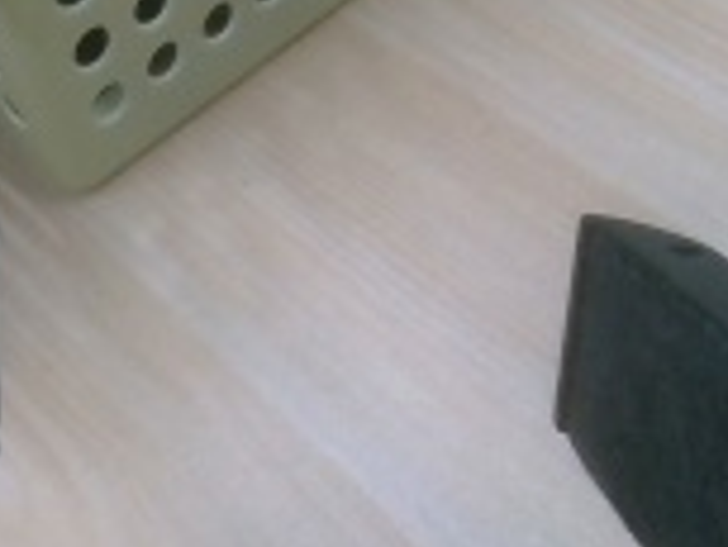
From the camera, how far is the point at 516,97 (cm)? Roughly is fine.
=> Approximately 23 cm
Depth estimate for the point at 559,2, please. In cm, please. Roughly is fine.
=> Approximately 24 cm
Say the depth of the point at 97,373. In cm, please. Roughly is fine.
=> Approximately 19 cm
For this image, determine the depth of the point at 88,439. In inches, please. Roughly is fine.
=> Approximately 7 in
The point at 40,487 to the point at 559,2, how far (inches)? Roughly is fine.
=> Approximately 6 in
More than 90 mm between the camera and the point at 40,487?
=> Yes
